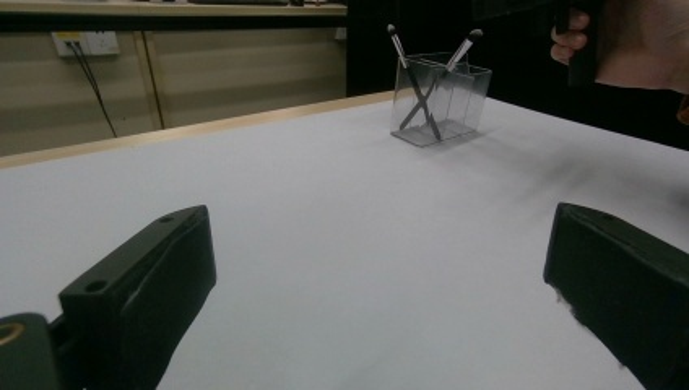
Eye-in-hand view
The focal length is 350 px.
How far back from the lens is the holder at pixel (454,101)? Around 44.5 centimeters.
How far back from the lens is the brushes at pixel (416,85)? Around 42.4 centimeters.
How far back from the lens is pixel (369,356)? Around 19.1 centimeters.
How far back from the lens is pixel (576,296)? Around 8.3 centimeters.
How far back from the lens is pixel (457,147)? Around 45.7 centimeters.
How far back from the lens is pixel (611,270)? Around 7.3 centimeters.
